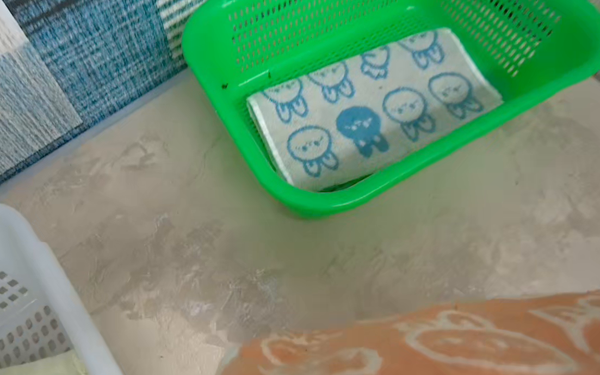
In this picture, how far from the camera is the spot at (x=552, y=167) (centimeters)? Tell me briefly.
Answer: The estimated depth of the spot at (x=552, y=167) from the camera is 44.3 centimeters.
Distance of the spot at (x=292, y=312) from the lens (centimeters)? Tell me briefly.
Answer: From where the picture was taken, the spot at (x=292, y=312) is about 34.3 centimeters away.
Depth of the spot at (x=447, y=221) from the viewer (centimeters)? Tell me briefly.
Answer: The spot at (x=447, y=221) lies at roughly 40.2 centimeters from the camera.
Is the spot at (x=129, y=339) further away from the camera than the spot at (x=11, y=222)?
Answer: yes
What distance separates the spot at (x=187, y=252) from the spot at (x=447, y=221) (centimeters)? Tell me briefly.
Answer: distance from the spot at (x=187, y=252) to the spot at (x=447, y=221) is roughly 27.3 centimeters
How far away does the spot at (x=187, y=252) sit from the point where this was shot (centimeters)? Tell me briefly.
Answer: The z-distance from the camera to the spot at (x=187, y=252) is 36.3 centimeters.
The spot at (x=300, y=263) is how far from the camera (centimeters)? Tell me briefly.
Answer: Looking through the camera, the spot at (x=300, y=263) is about 36.7 centimeters away.
